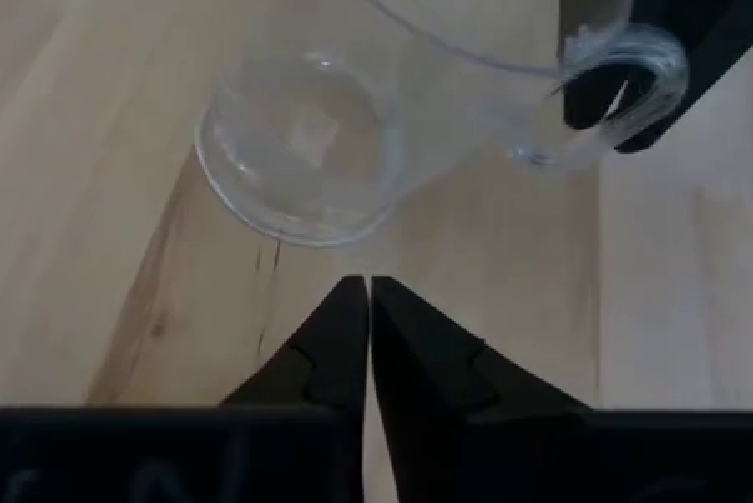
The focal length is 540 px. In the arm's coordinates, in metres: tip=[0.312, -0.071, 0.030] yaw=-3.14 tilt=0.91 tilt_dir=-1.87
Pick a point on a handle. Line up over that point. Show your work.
Handle: at (645, 47)
Going straight down, the gripper lands at: (314, 349)
Gap right in the picture: about 0.036 m
Gap up in the picture: about 0.040 m
Picture right, in the arm's axes = (cos(yaw), sin(yaw)) = (cos(-3.14), sin(-3.14)) = (-1.000, -0.002)
Picture up, in the arm's axes = (-sin(yaw), cos(yaw)) = (0.002, -1.000)
Move = gap right * picture right + gap up * picture up = 0.036 * (-1.000, -0.002) + 0.040 * (0.002, -1.000) = (-0.036, -0.040) m
Target = tip + move = (0.312, -0.071) + (-0.036, -0.040) = (0.276, -0.111) m
Length of the move = sqrt((-0.036)^2 + (-0.040)^2) = 0.054 m
Lined up to begin with (within 0.02 m)? 0.054 >= 0.02, so no
